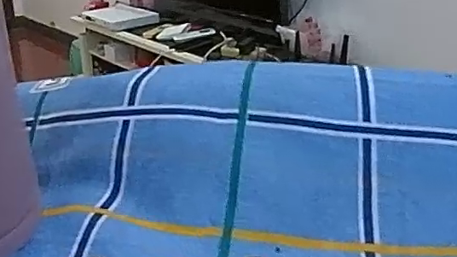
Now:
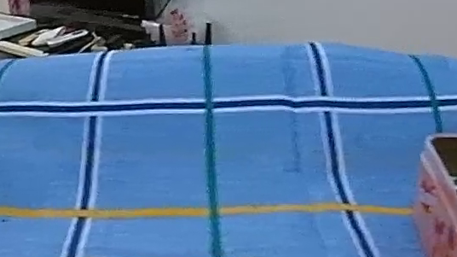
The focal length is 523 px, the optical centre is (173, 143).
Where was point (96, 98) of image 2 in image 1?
[368, 119]
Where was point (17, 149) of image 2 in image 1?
[282, 168]
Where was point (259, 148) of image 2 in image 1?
out of view
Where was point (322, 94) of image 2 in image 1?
out of view
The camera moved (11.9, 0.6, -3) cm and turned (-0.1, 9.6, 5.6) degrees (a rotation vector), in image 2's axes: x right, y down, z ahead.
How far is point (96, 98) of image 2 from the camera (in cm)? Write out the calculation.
Same point in image 1: (368, 119)
Lens distortion: too large to triangulate
Estimated depth ≈ 35.8 cm
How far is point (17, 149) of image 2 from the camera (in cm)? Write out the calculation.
Same point in image 1: (282, 168)
Lens distortion: too large to triangulate
Estimated depth ≈ 34.1 cm
